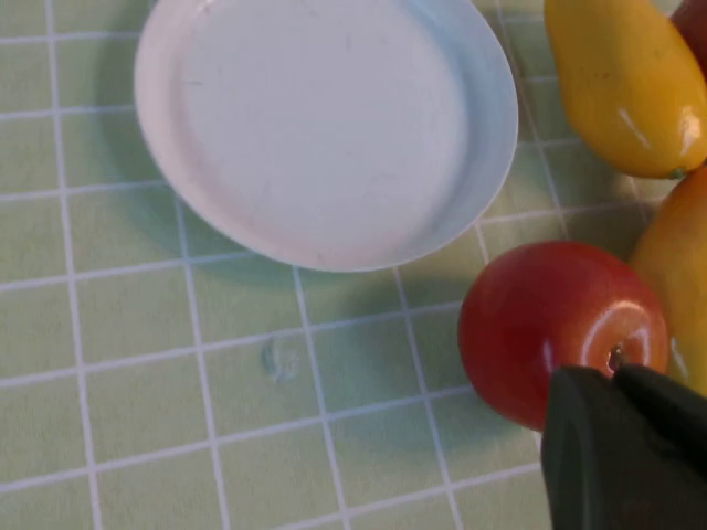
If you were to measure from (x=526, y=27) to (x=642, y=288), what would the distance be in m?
0.187

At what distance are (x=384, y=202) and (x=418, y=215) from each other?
0.058 ft

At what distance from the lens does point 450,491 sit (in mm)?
292

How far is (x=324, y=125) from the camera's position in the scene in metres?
0.335

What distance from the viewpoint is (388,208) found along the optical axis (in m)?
0.326

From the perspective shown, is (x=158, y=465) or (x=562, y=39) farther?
(x=562, y=39)

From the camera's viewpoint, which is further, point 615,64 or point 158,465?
point 615,64

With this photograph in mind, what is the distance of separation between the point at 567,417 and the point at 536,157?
0.279m

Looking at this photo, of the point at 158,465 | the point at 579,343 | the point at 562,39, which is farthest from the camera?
the point at 562,39

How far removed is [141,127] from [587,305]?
20.1 cm

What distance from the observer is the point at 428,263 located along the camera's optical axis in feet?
1.064

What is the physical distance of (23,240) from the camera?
0.291m

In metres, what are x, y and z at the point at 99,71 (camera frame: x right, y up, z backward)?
(-0.120, 0.097, -0.323)

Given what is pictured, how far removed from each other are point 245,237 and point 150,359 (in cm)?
6.6

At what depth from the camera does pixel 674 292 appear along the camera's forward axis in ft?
0.959

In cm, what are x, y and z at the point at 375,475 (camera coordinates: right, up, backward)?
(1.1, -8.7, -28.8)

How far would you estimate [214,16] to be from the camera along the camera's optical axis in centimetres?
34.2

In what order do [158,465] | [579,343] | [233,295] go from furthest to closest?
[233,295]
[158,465]
[579,343]

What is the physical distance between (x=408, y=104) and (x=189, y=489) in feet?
0.703

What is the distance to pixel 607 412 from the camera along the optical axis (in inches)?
3.61

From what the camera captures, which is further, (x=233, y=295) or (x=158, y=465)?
(x=233, y=295)

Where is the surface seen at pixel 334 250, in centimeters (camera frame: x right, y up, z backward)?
(-0.7, 1.1, -31.1)

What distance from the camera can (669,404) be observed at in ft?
0.310
